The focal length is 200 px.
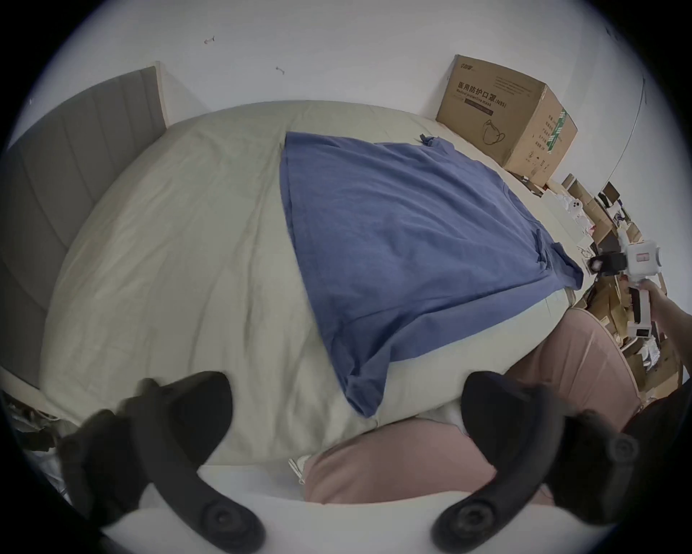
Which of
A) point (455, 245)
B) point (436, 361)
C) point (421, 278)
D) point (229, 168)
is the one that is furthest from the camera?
point (229, 168)

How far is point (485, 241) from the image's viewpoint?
286mm

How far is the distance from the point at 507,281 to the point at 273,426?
340 millimetres

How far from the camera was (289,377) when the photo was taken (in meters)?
0.150

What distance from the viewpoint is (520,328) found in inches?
8.32

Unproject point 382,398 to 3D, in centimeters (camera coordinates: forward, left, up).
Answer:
(14.8, -2.9, -9.9)

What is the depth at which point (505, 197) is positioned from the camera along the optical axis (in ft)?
1.451

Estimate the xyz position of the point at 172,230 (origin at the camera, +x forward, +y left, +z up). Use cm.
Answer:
(21.3, 24.3, 6.7)

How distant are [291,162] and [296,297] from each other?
10.45 inches

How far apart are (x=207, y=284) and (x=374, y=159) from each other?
0.348m

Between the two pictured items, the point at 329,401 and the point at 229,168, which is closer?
the point at 329,401

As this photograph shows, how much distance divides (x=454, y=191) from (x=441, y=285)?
25.0 cm

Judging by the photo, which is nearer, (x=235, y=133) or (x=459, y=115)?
(x=235, y=133)

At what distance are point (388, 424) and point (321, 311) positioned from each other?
118mm

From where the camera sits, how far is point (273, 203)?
0.257 metres

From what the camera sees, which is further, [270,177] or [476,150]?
[476,150]

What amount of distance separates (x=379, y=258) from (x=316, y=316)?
97 mm

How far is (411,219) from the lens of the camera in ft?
0.897

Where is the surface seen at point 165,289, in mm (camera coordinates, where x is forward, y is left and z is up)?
(169, 200, -13)

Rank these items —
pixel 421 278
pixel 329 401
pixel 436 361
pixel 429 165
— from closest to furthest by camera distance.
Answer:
pixel 329 401 → pixel 436 361 → pixel 421 278 → pixel 429 165

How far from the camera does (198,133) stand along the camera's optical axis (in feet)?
1.409

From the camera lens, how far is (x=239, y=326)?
16.5 cm

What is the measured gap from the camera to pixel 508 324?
0.694ft
